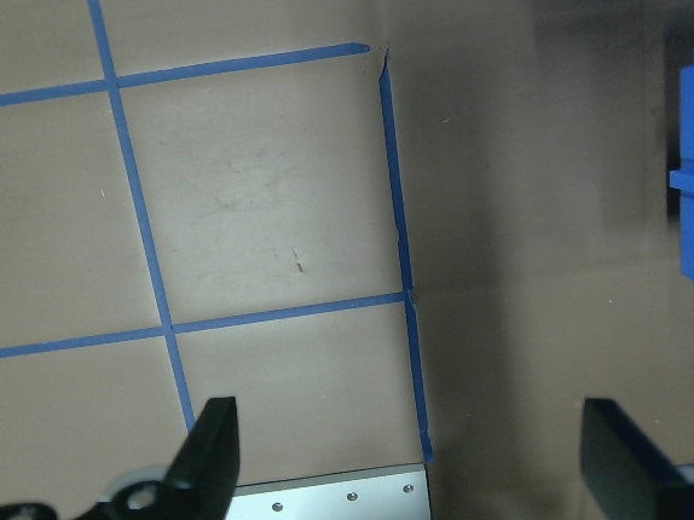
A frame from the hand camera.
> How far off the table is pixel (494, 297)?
0 mm
